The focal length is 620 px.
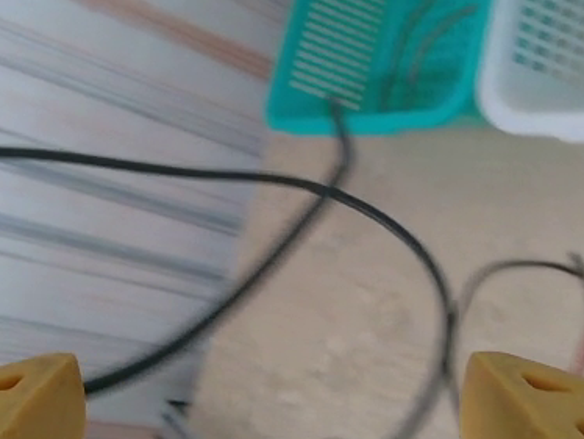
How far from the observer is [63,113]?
0.726m

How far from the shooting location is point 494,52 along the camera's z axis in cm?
37.4

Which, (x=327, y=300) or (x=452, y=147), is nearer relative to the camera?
(x=452, y=147)

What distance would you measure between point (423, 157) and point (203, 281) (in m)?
0.409

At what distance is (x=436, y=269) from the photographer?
515 millimetres

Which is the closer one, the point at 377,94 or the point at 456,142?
the point at 456,142

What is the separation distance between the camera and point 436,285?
51.2 cm

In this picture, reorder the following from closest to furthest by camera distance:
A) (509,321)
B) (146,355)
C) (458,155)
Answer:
1. (509,321)
2. (458,155)
3. (146,355)

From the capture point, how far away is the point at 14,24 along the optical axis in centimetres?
68.2

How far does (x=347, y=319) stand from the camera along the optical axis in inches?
23.33

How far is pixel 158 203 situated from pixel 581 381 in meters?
0.754

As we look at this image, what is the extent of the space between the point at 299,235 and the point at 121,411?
35.4cm

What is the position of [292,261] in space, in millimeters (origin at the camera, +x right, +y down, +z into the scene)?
(0, 45, 689)

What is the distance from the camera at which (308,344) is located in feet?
2.069

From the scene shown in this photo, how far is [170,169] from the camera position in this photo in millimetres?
808

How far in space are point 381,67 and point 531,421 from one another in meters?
0.586

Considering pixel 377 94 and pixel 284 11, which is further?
pixel 284 11

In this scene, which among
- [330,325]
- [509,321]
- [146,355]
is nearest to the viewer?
[509,321]

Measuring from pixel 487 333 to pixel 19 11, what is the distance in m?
0.604

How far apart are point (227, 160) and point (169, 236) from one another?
0.131m

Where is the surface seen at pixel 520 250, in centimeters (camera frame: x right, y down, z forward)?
(16.5, 2.2, 45.4)

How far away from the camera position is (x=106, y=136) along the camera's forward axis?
759 millimetres

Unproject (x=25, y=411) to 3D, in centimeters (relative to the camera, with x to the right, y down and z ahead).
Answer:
(-3.3, 2.4, 7.7)
